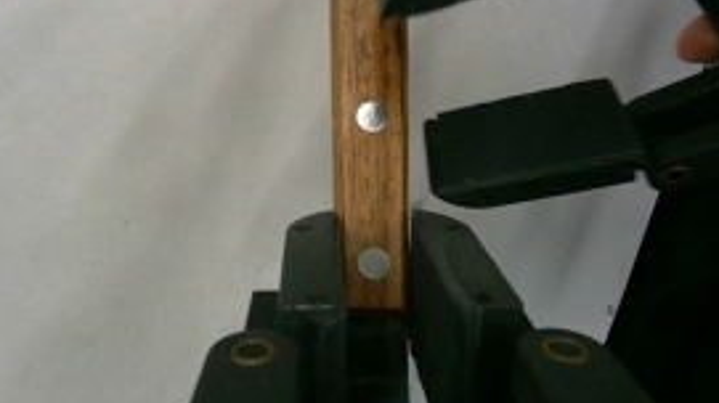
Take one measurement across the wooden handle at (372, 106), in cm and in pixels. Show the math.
Real span ≈ 1.1 cm
Opposite edges: (332, 107), (404, 106)
Span in pixels = √((404 − 332)² + (107 − 106)²) = 72 px
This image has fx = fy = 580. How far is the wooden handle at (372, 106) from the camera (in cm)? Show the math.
Depth = focal length × real span ÷ span in pixels = 580 × 1.1 ÷ 72 = 8.9 cm
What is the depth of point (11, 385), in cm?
15.1
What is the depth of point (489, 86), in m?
0.194
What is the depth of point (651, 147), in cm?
11.6
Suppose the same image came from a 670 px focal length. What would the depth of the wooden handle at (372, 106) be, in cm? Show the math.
Depth = focal length × real span ÷ span in pixels = 670 × 1.1 ÷ 72 = 10.2 cm
